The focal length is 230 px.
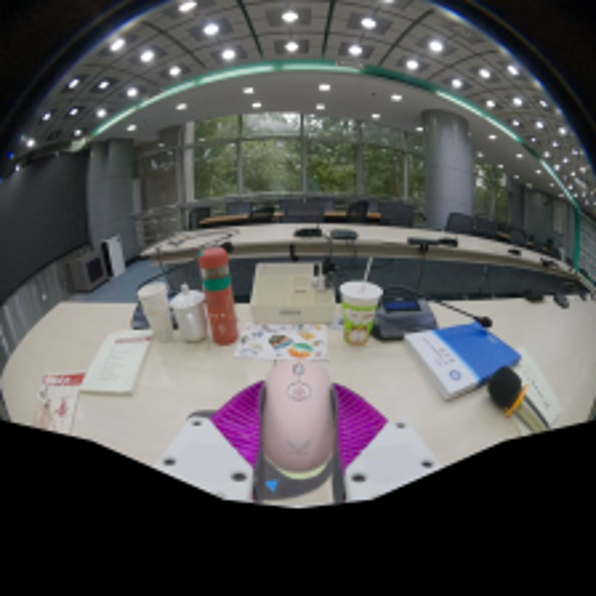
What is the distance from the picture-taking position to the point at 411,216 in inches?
110.72

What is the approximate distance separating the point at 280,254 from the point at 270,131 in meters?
4.023

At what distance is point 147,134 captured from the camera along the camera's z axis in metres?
3.263

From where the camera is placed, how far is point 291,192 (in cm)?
469.5

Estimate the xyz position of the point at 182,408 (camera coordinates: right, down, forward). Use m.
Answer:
(-0.209, 0.200, 0.347)

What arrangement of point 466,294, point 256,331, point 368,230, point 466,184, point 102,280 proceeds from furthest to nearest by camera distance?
point 102,280 → point 466,184 → point 466,294 → point 368,230 → point 256,331

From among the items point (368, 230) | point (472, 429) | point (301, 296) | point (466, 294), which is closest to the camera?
point (472, 429)

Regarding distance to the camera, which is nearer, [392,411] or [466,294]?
[392,411]

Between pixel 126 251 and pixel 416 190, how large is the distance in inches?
269.28

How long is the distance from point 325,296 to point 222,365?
320mm

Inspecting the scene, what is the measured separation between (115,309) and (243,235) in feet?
4.380

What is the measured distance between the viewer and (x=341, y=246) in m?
1.577

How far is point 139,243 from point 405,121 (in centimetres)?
662.9

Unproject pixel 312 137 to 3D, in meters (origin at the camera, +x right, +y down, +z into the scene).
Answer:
(0.307, -3.458, 4.152)

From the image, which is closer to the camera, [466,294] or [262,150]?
[466,294]

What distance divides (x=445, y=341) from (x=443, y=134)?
4.222 meters

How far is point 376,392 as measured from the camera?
0.388 metres

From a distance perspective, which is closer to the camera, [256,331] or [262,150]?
[256,331]

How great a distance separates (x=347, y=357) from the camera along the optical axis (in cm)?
48.4

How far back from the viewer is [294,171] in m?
4.494

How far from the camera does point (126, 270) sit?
368.2cm

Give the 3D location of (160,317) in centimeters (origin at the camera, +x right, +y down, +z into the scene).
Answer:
(-34.2, 5.1, 50.6)

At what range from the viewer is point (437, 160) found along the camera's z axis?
2.923 m
